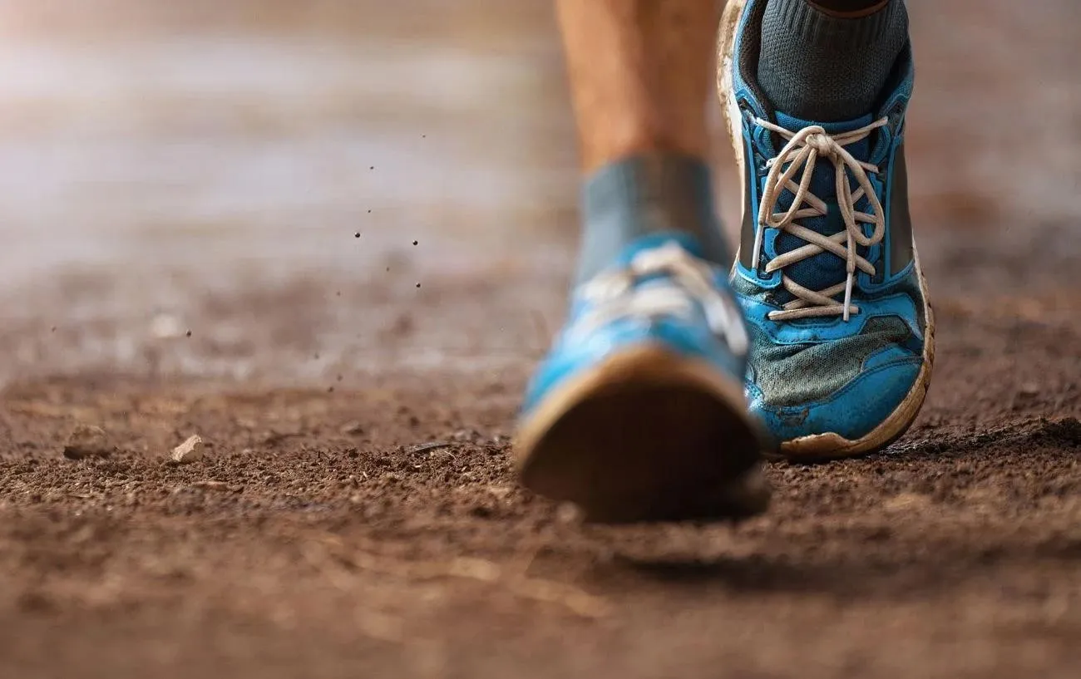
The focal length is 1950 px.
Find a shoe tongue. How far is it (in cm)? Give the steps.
Location: (826, 191)
Edges: (811, 287), (831, 122)
Size in pixels = √((831 - 811)² + (287 - 122)²) = 166 px
True size ≈ 9.6 cm
Depth = focal length × true size / size in pixels = 1950 × 9.6 / 166 = 112.8 cm
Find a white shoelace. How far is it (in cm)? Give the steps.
Location: (816, 207)
Edges: (818, 126), (818, 315)
Size in pixels = 315 - 126 = 189 px
True size ≈ 10.8 cm
Depth = focal length × true size / size in pixels = 1950 × 10.8 / 189 = 111.4 cm
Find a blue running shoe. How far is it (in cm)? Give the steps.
Location: (645, 395)
Edges: (633, 520), (663, 233)
Size in pixels = √((663 - 633)² + (520 - 233)²) = 289 px
True size ≈ 12.9 cm
Depth = focal length × true size / size in pixels = 1950 × 12.9 / 289 = 87.0 cm
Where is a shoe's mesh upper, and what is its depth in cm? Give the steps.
Location: (815, 358)
Edges: (750, 366), (917, 343)
Size in pixels = √((917 - 750)² + (366 - 343)²) = 169 px
True size ≈ 9.7 cm
Depth = focal length × true size / size in pixels = 1950 × 9.7 / 169 = 111.9 cm
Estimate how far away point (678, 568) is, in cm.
88.2
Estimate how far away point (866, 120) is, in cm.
112.4
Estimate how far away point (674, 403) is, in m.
0.852
